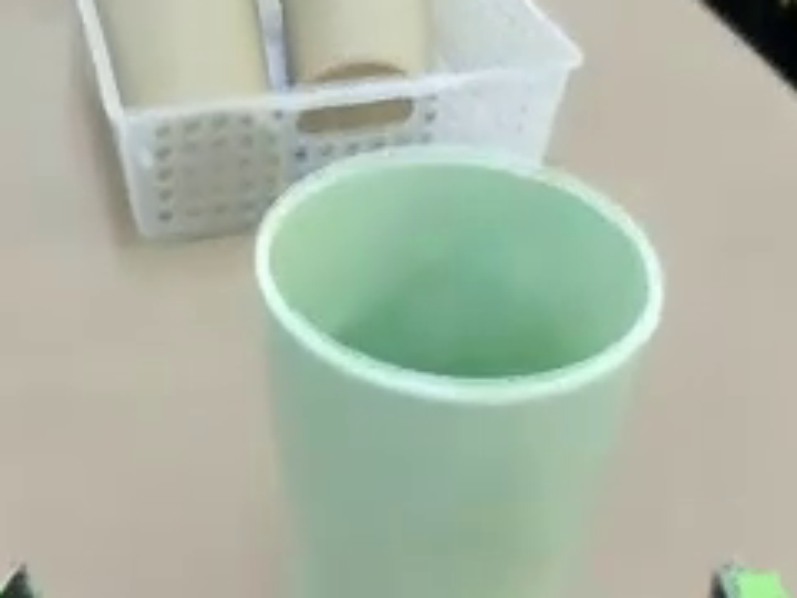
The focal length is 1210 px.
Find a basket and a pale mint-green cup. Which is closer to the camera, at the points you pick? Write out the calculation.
Basket: at (204, 167), depth ≈ 50.2 cm
Pale mint-green cup: at (463, 300), depth ≈ 30.6 cm
Depths: 30.6 < 50.2
Closer to the camera: pale mint-green cup
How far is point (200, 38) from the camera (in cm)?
53.5
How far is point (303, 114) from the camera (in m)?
0.50
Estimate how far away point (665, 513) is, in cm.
40.9
